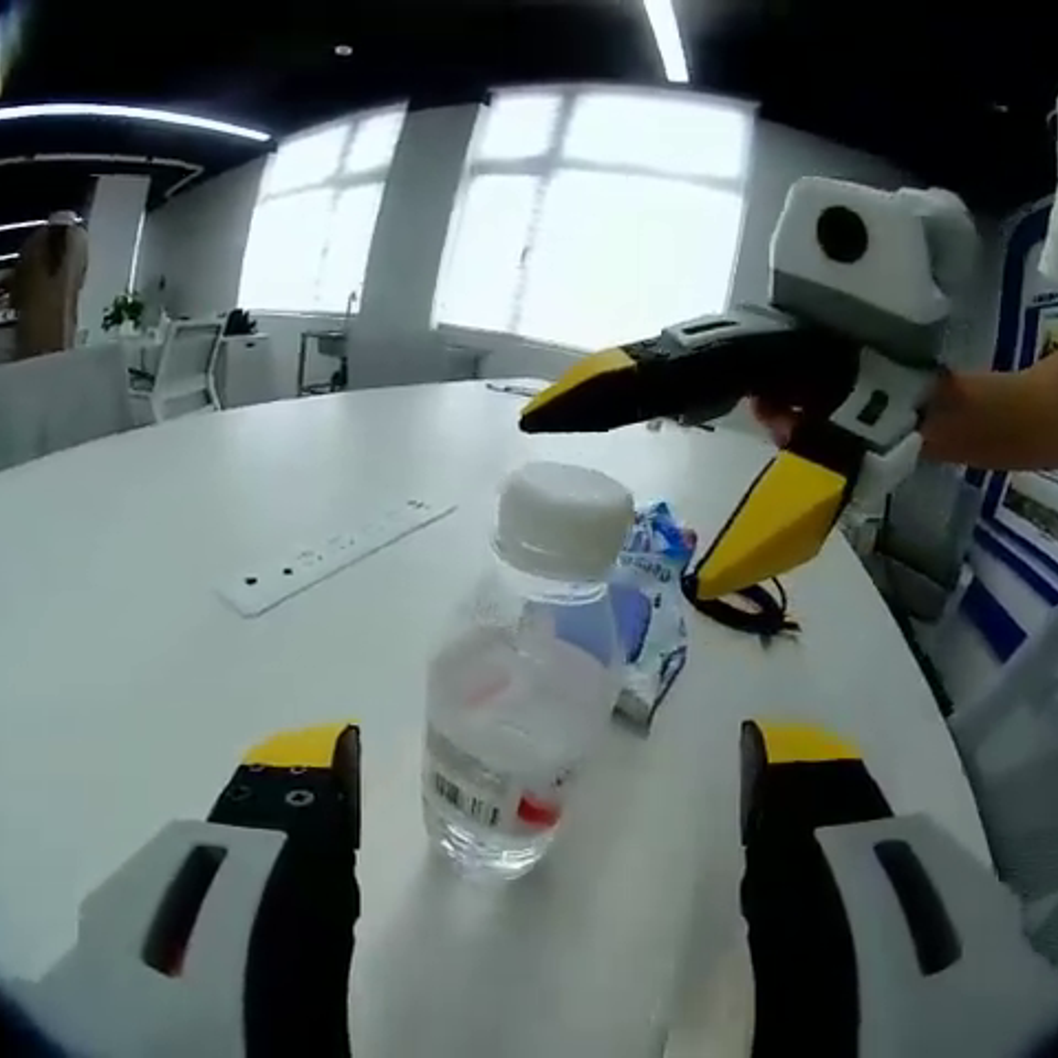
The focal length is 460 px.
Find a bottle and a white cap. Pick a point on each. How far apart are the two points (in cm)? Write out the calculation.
Bottle: pixel (525, 671), depth ≈ 11.0 cm
White cap: pixel (565, 516), depth ≈ 10.2 cm
Difference in the image plane ≈ 3.9 cm
Depth difference = 11.0 - 10.2 = 0.8 cm
Straight-line distance = sqrt(difference in the image plane^2 + depth difference^2) = sqrt(3.9^2 + 0.8^2) = 4.0 cm
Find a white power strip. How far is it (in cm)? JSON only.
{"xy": [256, 589], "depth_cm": 30.5}
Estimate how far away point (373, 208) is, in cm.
265.0
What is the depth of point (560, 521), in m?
0.102
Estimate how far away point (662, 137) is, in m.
1.935
